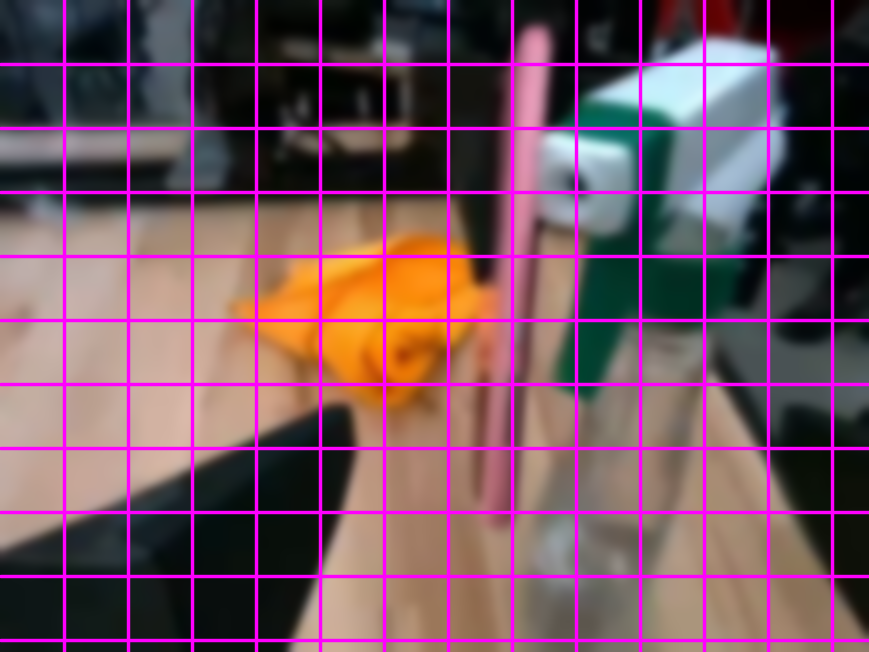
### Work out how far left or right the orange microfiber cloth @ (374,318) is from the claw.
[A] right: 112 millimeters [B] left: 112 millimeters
B

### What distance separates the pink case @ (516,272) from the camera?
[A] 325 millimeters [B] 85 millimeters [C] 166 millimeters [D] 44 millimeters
C

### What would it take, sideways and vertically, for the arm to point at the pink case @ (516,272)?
left: 12 millimeters, then up: 14 millimeters

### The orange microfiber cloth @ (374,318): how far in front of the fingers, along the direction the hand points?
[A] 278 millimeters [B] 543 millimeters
A

